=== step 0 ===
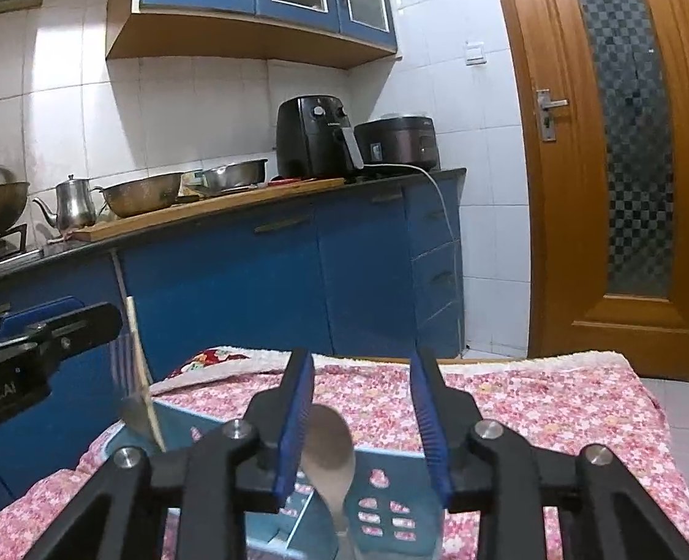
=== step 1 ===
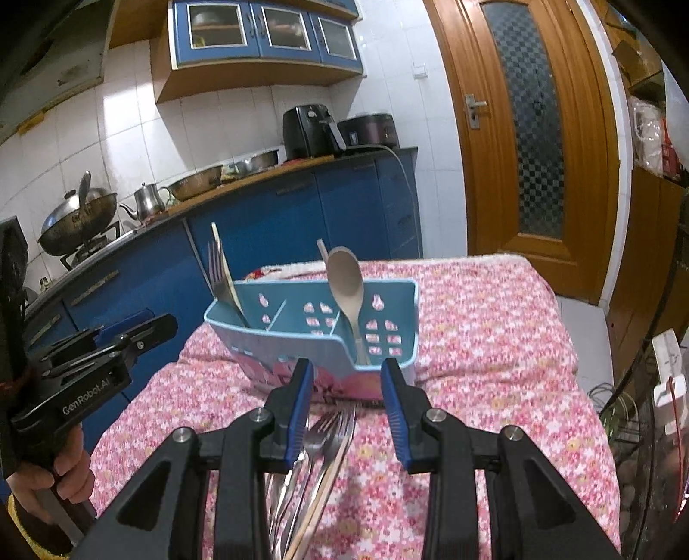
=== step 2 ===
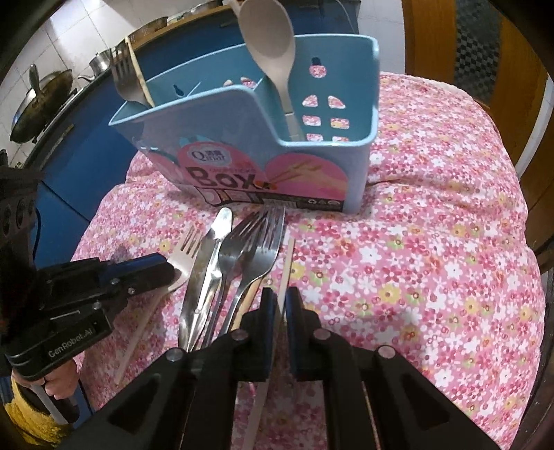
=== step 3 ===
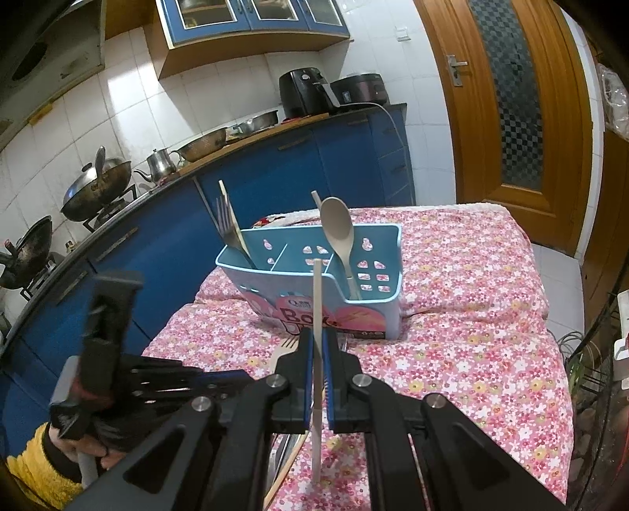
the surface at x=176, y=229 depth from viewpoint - 59.1 cm
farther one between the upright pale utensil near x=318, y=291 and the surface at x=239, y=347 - the surface at x=239, y=347
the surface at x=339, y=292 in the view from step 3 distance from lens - 20.3 cm
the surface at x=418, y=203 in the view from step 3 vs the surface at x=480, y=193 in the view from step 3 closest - the surface at x=480, y=193 in the view from step 3
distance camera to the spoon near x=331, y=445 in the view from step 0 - 16.4 cm
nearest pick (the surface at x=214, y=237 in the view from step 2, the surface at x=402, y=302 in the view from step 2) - the surface at x=402, y=302 in the view from step 2
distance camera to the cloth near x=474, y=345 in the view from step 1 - 26.9 cm
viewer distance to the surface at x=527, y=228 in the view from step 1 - 109.8 cm
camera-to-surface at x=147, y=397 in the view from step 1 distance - 29.3 cm
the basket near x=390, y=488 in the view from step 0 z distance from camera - 17.8 cm
